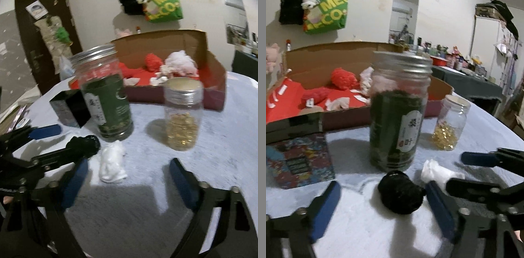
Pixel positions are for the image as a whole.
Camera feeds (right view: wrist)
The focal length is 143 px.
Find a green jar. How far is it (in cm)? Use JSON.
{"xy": [397, 121], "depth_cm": 12.5}
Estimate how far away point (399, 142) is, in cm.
13.8
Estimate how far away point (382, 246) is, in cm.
9.9
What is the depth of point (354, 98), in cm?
31.6
